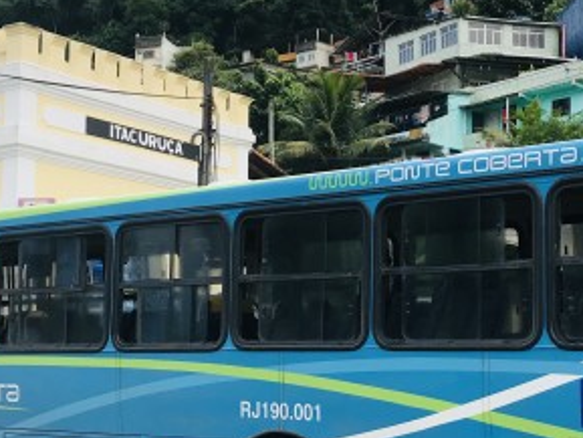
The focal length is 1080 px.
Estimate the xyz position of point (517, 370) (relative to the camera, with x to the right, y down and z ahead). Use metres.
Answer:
(1.36, 0.91, 6.48)

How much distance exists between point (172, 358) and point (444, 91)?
167ft

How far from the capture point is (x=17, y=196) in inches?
846

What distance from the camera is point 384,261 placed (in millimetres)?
7189

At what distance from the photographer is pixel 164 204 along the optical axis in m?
8.41

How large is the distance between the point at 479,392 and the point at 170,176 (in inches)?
773

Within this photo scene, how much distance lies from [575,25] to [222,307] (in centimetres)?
5448

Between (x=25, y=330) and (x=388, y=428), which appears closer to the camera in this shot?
(x=388, y=428)

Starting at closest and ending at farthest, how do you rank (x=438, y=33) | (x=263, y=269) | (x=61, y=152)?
(x=263, y=269), (x=61, y=152), (x=438, y=33)

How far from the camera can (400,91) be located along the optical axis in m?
67.1

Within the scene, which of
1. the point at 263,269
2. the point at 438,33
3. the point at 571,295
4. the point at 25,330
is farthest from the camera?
the point at 438,33

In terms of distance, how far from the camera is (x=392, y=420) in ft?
22.9

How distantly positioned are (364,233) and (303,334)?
33.1 inches

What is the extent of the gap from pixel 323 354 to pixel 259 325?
619mm

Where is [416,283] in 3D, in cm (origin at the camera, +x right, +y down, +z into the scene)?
(82, 42, 702)

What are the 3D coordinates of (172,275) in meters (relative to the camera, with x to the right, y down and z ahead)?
(-0.92, 0.44, 8.33)

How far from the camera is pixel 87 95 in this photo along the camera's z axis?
23.3 metres

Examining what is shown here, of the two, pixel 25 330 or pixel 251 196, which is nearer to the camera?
pixel 251 196

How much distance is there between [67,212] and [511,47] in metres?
54.4

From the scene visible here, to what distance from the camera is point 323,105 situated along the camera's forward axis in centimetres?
4916

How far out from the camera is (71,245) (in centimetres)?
901

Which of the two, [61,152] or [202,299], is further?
[61,152]

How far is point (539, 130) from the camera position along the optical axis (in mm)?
35927
